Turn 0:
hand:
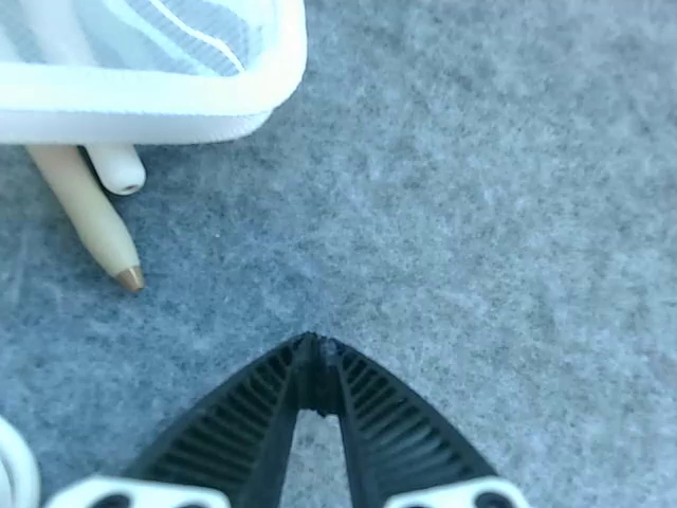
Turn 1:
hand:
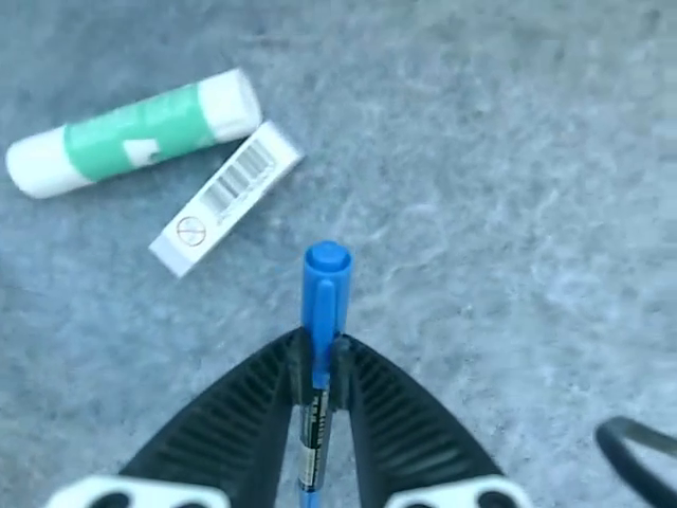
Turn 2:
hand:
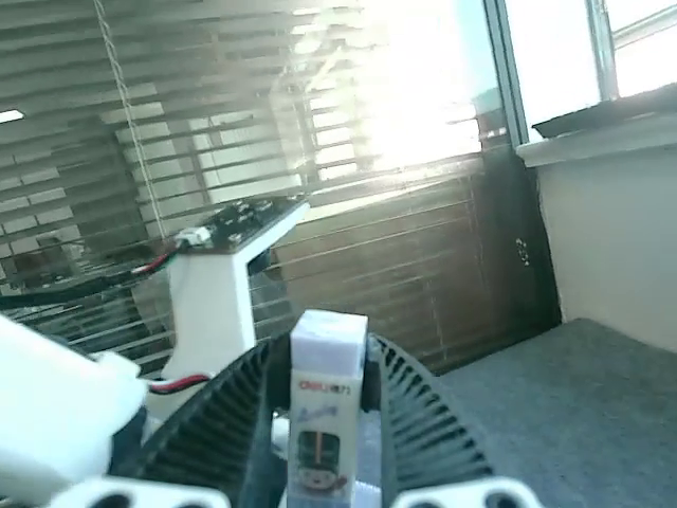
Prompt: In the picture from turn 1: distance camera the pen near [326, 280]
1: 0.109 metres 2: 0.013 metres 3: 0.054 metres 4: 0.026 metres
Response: 1

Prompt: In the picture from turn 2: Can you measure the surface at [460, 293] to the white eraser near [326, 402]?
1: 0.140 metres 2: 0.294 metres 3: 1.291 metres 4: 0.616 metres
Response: 4

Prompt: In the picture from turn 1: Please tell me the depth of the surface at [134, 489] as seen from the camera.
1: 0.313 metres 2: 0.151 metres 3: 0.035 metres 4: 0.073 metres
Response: 4

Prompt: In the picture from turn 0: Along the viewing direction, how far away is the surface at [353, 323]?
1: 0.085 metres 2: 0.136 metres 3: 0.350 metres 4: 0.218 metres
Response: 2

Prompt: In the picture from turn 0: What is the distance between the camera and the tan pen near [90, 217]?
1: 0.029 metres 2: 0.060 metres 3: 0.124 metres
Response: 3

